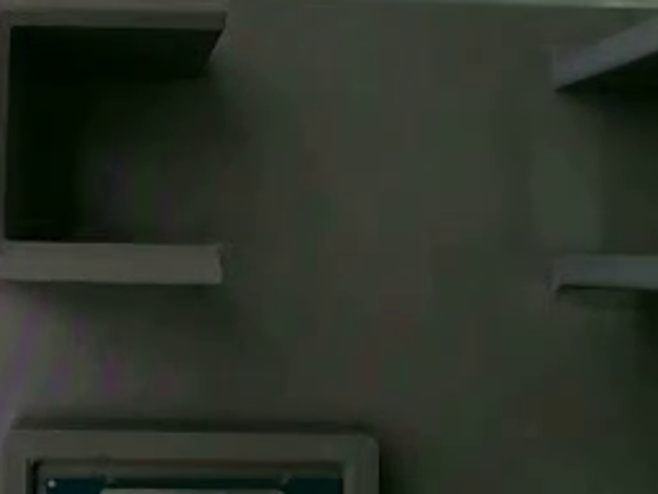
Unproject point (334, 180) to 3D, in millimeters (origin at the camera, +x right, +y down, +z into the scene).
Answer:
(0, -11, 173)

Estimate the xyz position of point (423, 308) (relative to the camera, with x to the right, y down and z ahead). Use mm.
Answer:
(15, 10, 176)

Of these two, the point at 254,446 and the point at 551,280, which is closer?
the point at 254,446

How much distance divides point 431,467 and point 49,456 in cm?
6.3

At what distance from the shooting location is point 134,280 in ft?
0.421

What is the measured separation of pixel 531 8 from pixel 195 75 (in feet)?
0.194

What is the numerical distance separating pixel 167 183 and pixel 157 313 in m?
0.022

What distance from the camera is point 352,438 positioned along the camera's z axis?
16.3 centimetres

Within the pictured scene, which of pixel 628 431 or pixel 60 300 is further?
pixel 628 431

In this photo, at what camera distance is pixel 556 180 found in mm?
181

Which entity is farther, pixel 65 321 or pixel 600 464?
pixel 600 464

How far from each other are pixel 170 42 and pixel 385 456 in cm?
7.8

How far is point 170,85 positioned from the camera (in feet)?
0.547

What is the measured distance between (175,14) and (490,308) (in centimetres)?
7.7

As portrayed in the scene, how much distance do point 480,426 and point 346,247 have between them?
0.037 m

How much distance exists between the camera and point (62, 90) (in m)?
0.162

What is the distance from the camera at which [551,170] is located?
18.1cm

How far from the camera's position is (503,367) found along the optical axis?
0.179 meters

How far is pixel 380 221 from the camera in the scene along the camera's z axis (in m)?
0.174

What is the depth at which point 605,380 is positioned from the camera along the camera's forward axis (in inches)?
7.20

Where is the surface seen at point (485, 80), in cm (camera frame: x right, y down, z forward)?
(2.6, -2.8, 17.9)
